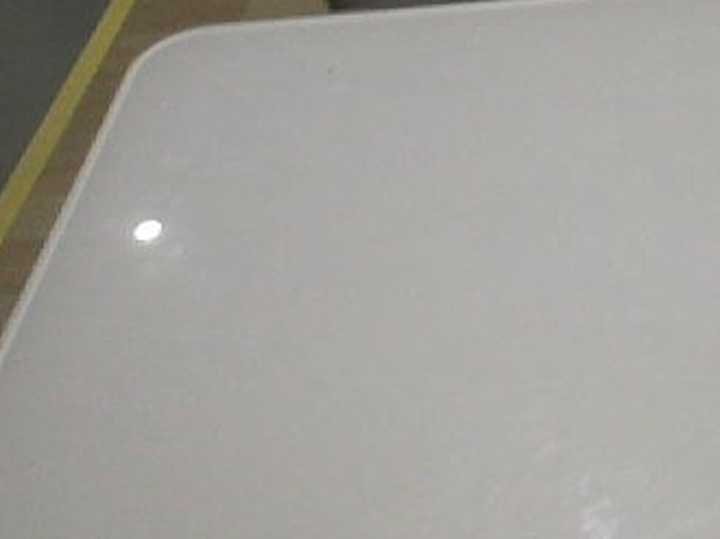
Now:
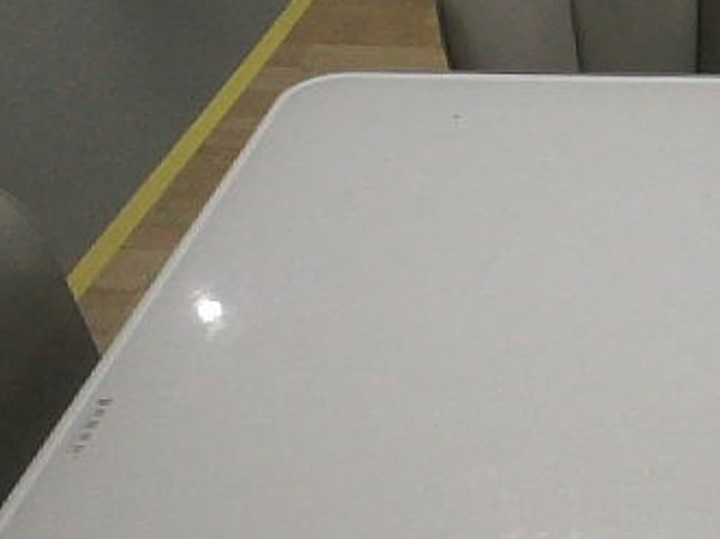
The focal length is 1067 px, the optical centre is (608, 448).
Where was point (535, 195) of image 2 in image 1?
[433, 157]
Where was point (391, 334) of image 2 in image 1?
[284, 352]
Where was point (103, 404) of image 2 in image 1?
out of view
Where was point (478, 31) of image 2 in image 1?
out of view
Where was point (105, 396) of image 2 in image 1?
out of view
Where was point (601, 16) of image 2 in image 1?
out of view
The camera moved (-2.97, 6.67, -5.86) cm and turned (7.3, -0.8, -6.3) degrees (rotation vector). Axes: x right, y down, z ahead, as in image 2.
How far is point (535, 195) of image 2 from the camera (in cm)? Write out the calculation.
In image 1: (433, 157)
Lens distortion: small
Corrected for the turn = (433, 157) rotated by (-7.3, 0.8, 6.3) degrees = (477, 283)
Disparity in y = 283 - 195 = 88 px
Pixels from centre = 283 - 448 = -165 px
Depth = (focal length * move down - pixels from centre * move ahead) / disparity = (1067 * 6.67 - (-165) * (-5.86)) / 88 = (7116.89 - 966.9) / 88 = 6149.99 / 88 = 69.9 cm
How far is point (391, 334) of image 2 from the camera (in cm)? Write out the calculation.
In image 1: (284, 352)
Lens distortion: small
Corrected for the turn = (284, 352) rotated by (-7.3, 0.8, 6.3) degrees = (307, 454)
Disparity in y = 454 - 334 = 120 px
Pixels from centre = 454 - 448 = 6 px
Depth = (focal length * move down - pixels from centre * move ahead) / disparity = (1067 * 6.67 - 6 * (-5.86)) / 120 = (7116.89 - (-35.16)) / 120 = 7152.05 / 120 = 59.6 cm
